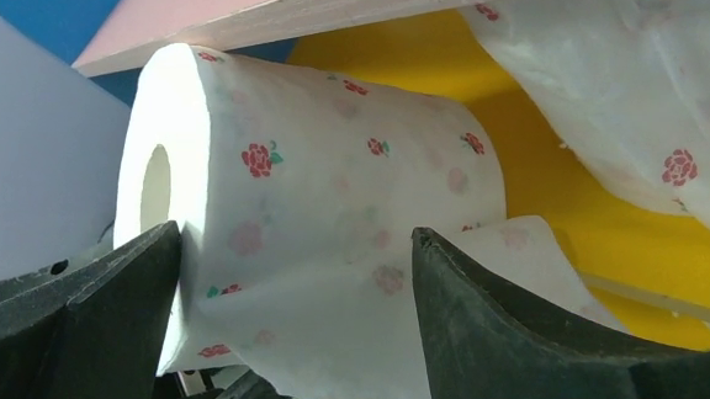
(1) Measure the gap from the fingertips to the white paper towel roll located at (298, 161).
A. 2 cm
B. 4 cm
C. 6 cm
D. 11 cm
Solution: A
